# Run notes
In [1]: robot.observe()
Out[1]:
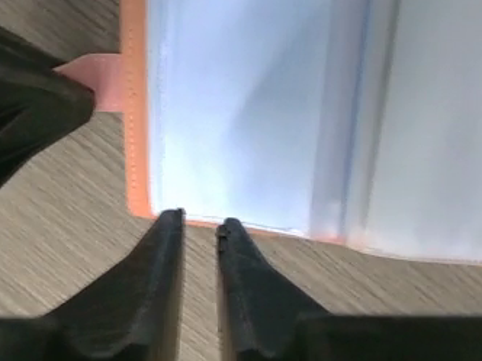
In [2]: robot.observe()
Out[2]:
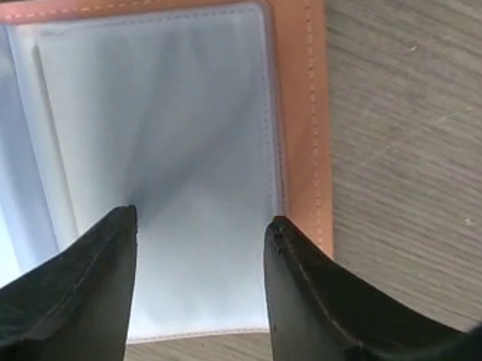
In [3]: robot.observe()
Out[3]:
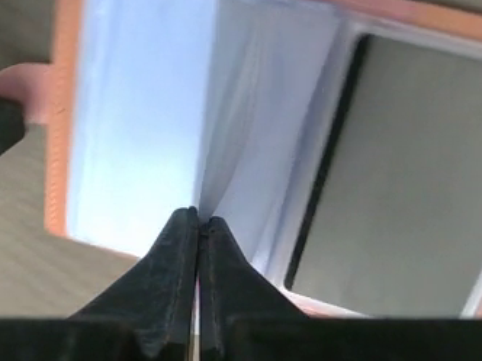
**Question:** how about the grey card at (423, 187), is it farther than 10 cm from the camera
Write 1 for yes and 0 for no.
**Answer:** 1

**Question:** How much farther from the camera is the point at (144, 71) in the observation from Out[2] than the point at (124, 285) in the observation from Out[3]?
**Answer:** 4.5 cm.

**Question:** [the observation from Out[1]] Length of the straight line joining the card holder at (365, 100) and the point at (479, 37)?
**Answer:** 3.8 cm.

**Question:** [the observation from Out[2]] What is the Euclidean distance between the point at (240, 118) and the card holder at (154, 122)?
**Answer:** 2.2 cm.

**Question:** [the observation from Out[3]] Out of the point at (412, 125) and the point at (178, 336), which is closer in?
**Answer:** The point at (178, 336).

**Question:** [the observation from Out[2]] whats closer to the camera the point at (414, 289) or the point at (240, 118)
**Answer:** The point at (240, 118).

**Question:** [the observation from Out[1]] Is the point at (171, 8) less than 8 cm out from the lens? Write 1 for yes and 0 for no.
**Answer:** 0

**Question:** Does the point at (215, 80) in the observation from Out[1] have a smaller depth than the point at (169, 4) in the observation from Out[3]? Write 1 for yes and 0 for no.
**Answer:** 0

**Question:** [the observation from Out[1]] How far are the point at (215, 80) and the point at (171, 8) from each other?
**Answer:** 2.8 cm.

